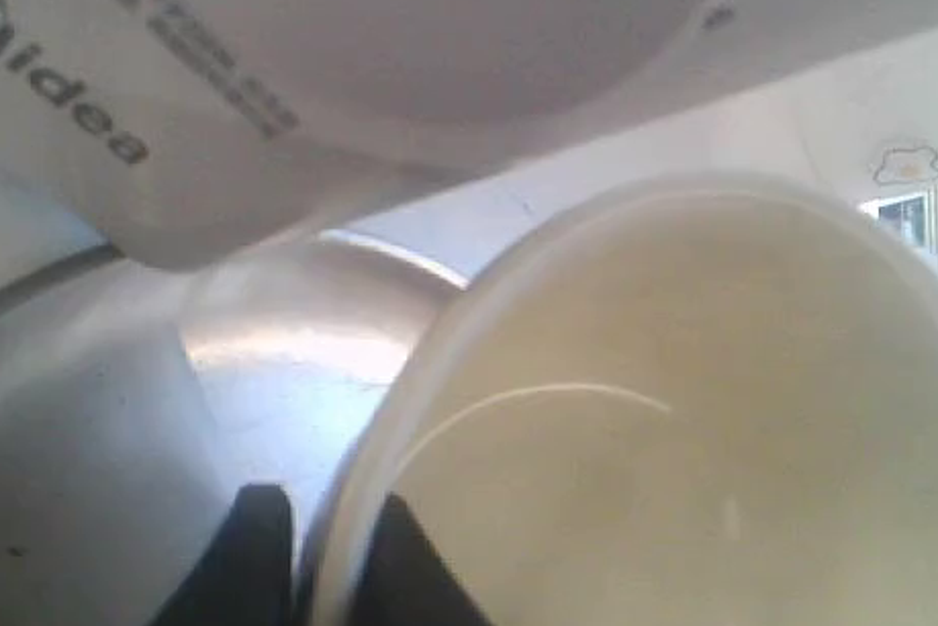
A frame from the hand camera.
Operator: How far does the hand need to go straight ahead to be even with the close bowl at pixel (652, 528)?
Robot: 0.04 m.
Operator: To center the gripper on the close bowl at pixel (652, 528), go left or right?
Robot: Right!
